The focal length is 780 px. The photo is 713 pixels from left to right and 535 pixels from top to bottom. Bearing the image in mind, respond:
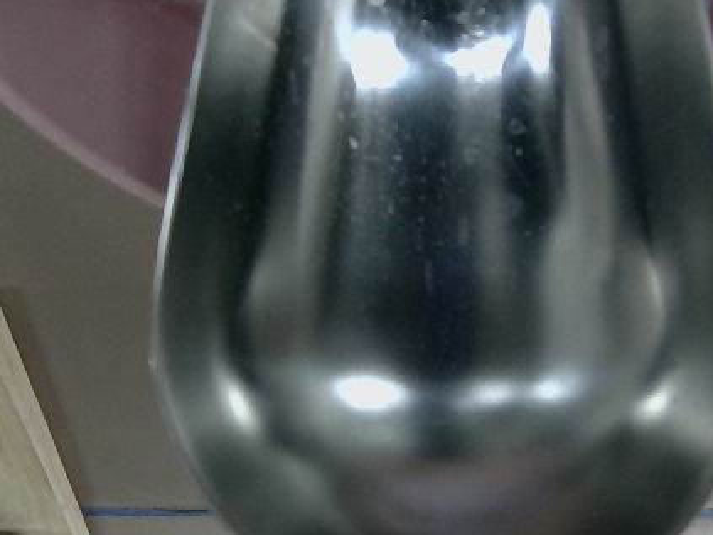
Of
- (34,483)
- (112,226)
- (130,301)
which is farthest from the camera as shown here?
(34,483)

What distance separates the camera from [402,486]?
124 millimetres

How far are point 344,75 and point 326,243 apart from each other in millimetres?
30

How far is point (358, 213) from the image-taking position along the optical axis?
0.135 m

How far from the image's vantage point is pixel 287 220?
0.136m

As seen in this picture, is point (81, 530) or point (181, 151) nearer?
point (181, 151)

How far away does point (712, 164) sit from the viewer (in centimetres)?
12.7

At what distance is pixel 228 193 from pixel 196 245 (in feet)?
0.034

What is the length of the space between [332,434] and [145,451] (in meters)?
0.297

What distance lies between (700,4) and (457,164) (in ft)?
0.155

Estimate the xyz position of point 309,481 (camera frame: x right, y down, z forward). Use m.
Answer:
(-0.008, 0.035, 0.127)

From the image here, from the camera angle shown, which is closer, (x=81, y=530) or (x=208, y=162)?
(x=208, y=162)

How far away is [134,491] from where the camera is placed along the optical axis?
427 mm

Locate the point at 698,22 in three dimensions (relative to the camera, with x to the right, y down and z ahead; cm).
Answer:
(5.7, -4.0, 13.0)

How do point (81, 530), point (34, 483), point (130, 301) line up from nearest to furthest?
1. point (130, 301)
2. point (34, 483)
3. point (81, 530)

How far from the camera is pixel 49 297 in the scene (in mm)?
317

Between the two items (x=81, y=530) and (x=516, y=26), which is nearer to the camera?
(x=516, y=26)

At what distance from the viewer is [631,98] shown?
0.436 feet

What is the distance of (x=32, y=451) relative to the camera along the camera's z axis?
1.203 feet

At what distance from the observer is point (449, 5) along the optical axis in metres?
0.141

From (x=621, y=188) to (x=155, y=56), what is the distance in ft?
0.330

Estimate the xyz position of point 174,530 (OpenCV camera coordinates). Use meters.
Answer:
(-0.109, 0.158, 0.461)

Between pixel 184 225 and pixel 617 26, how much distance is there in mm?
80
